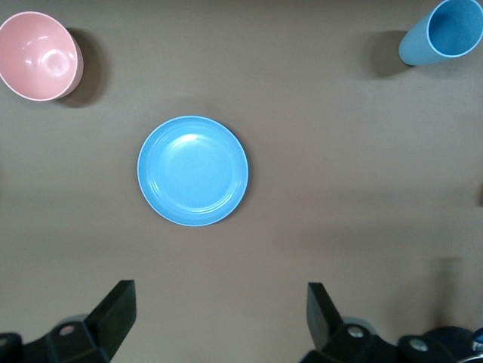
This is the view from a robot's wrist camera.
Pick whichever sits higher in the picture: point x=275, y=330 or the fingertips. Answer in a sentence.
In the picture, the fingertips appear higher than point x=275, y=330.
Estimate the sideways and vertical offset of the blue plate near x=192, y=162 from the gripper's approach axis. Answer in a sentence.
To center the blue plate near x=192, y=162 on the tool axis, the gripper moves 3.1 inches to the left and 2.1 inches up.
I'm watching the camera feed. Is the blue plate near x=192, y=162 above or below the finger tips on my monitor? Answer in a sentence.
The blue plate near x=192, y=162 appears above the finger tips in the image.
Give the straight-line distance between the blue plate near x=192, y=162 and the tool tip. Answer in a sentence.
The blue plate is located 15.3 inches from the end effector's fingertips.
